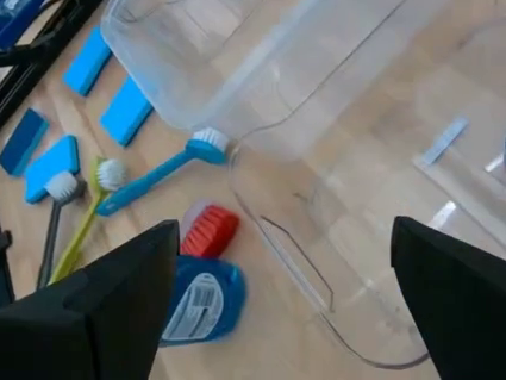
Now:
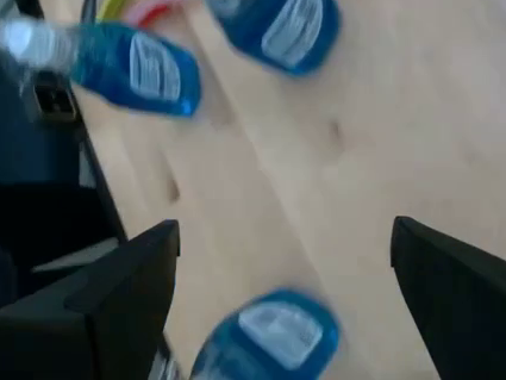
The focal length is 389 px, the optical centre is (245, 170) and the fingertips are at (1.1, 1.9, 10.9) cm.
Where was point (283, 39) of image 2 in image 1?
[185, 327]
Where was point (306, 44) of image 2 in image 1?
[211, 320]
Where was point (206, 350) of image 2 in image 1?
out of view
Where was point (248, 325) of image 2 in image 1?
out of view
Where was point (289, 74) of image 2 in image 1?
[205, 342]
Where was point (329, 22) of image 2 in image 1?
[234, 293]
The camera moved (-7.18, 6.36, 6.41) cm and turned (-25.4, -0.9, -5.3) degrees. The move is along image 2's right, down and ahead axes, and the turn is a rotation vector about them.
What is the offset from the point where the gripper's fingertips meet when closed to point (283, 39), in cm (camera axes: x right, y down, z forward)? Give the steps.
Match in image 1: (185, 327)
Lens distortion: small
Corrected for the turn = (185, 327) rotated by (25.4, 0.9, 5.3) degrees = (190, 141)
Disparity in y = 141 - 39 = 102 px
Pixels from centre = 141 - 170 = -29 px
Depth = (focal length · move down - pixels from centre · move ahead) / disparity = (389 · 6.36 - (-29) · 6.41) / 102 = (2474.04 - (-185.89)) / 102 = 2659.93 / 102 = 26.1 cm
Right of the camera = (x - centre x) · depth / focal length = (283 - 245) · 26.1 / 389 = 2.5 cm
Down from the camera = (y - centre y) · depth / focal length = (39 - 170) · 26.1 / 389 = -8.8 cm
From the fingertips = (right, down, depth) - fingertips = (2.5, -8.8, 26.1) - (1.1, 1.9, 10.9) = (1.4, -10.7, 15.2) cm
Between the fingers? no
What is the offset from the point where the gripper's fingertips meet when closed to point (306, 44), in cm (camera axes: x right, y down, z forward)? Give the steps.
Match in image 1: (211, 320)
Lens distortion: small
Corrected for the turn = (211, 320) rotated by (25.4, 0.9, 5.3) degrees = (214, 138)
Disparity in y = 138 - 44 = 94 px
Pixels from centre = 138 - 170 = -32 px
Depth = (focal length · move down - pixels from centre · move ahead) / disparity = (389 · 6.36 - (-32) · 6.41) / 94 = (2474.04 - (-205.12)) / 94 = 2679.16 / 94 = 28.5 cm
Right of the camera = (x - centre x) · depth / focal length = (306 - 245) · 28.5 / 389 = 4.5 cm
Down from the camera = (y - centre y) · depth / focal length = (44 - 170) · 28.5 / 389 = -9.2 cm
From the fingertips = (right, down, depth) - fingertips = (4.5, -9.2, 28.5) - (1.1, 1.9, 10.9) = (3.4, -11.1, 17.6) cm
Between the fingers? no
